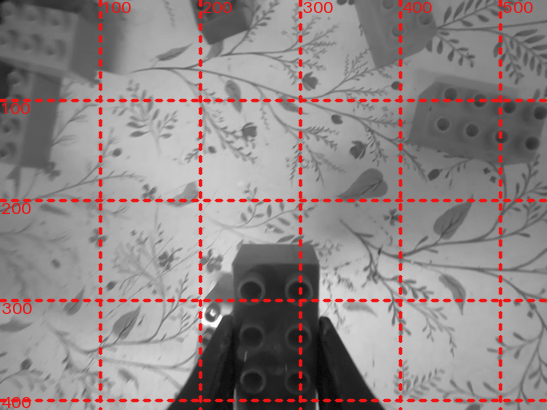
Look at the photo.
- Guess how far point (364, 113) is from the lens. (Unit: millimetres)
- 159 mm.
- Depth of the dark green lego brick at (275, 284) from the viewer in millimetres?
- 79 mm.
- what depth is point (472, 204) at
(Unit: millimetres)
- 155 mm.
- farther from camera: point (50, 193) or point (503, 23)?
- Point (50, 193).
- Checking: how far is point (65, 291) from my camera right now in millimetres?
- 190 mm.
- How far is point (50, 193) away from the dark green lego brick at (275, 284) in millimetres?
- 214 mm.
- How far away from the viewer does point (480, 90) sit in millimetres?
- 151 mm.
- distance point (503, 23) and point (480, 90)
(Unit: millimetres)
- 43 mm.
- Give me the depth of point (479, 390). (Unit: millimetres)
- 159 mm.
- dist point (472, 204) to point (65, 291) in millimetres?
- 314 mm.
